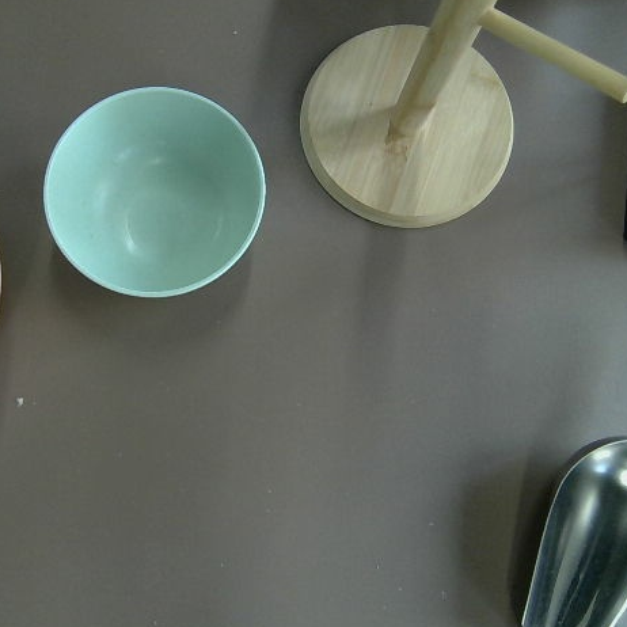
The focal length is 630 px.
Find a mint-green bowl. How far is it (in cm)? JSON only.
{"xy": [155, 189], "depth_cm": 42.8}
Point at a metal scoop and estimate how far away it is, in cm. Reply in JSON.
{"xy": [614, 551], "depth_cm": 38.2}
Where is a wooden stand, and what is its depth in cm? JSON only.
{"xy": [405, 122], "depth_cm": 42.2}
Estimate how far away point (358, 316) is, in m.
0.428
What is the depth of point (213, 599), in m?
0.395
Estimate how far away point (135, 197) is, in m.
0.427
